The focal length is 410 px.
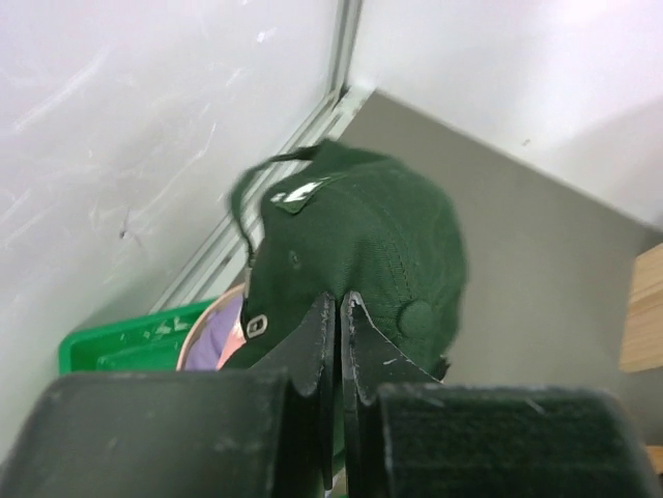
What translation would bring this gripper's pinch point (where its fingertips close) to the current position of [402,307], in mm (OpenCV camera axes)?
(23, 2, 2)

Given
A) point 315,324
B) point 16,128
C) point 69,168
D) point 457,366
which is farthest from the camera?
point 457,366

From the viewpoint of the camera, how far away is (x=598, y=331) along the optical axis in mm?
571

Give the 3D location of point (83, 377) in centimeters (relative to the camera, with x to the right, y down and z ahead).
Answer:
(-2.2, 1.1, 3.5)

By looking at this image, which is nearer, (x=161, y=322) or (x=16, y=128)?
(x=16, y=128)

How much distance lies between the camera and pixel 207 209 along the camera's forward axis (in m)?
0.563

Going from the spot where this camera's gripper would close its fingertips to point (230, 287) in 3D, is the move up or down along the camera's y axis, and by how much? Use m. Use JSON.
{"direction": "down", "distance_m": 0.032}

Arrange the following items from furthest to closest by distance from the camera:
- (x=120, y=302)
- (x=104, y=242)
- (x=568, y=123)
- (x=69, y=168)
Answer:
(x=568, y=123) > (x=120, y=302) > (x=104, y=242) > (x=69, y=168)

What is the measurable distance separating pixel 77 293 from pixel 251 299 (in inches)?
12.94

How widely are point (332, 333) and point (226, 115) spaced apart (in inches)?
17.40

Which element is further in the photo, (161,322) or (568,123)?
(568,123)

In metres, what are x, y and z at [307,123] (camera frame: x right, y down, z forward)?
(-0.053, -0.222, 0.717)

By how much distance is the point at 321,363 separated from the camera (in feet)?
0.270

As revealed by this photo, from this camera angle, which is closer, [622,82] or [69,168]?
[69,168]

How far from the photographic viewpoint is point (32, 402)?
42.3 centimetres

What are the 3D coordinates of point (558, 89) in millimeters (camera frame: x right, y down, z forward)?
(321, -231, 580)

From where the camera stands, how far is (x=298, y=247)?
0.157 metres

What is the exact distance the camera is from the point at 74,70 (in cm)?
27.7

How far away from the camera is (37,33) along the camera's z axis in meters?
0.244

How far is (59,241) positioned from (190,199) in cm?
18.0

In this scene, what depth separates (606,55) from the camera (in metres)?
0.518

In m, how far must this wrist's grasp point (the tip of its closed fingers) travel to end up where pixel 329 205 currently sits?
0.037

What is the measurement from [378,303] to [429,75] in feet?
2.008

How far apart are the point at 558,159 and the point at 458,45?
0.250m

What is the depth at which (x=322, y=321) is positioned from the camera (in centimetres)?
11.1

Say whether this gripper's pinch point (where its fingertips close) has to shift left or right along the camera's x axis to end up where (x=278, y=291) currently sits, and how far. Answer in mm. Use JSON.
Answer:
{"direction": "left", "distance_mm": 24}

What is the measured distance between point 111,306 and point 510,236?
0.561 m
